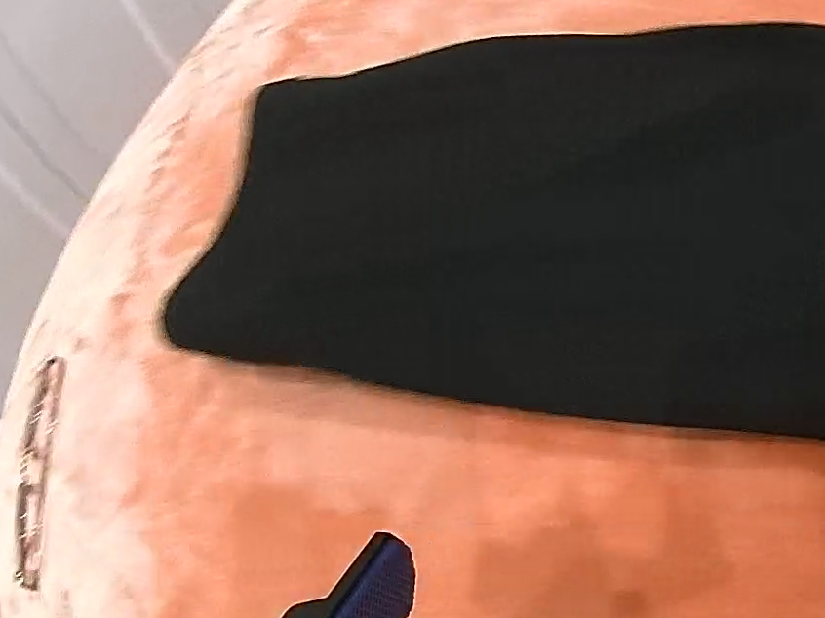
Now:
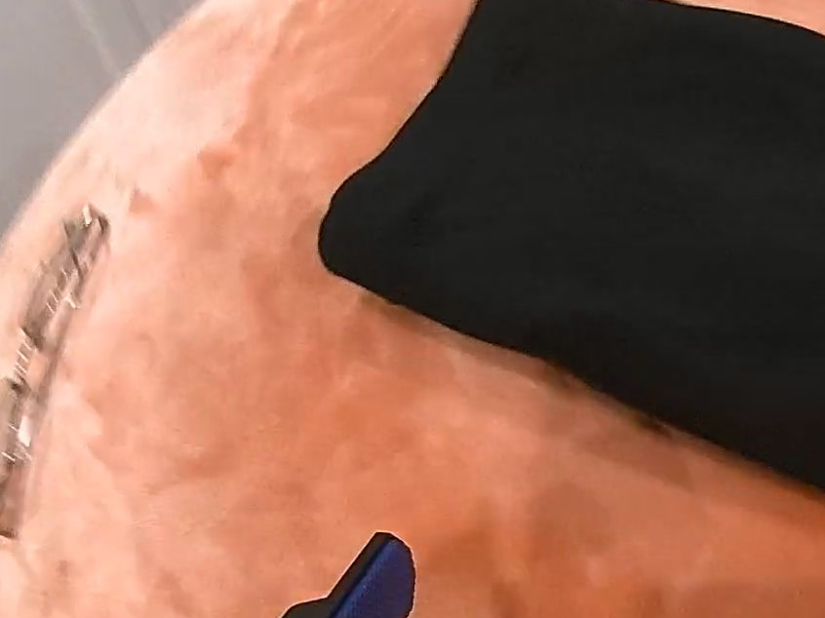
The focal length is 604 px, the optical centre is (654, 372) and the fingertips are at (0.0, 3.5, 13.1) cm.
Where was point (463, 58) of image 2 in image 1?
[241, 173]
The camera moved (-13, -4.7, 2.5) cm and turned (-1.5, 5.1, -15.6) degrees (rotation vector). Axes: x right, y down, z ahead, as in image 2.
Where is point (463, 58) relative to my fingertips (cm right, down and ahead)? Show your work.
Match in image 1: (241, 173)
Lens distortion: too large to triangulate
Estimated depth: about 20.7 cm
Right of the camera: about -7.5 cm
Down from the camera: about -12.4 cm
From the fingertips = (right, down, depth) - fingertips = (-7.5, -12.4, 20.7) - (0.0, 3.5, 13.1) = (-7.5, -15.9, 7.6) cm
If I closed now, would that point be between the fingertips? no
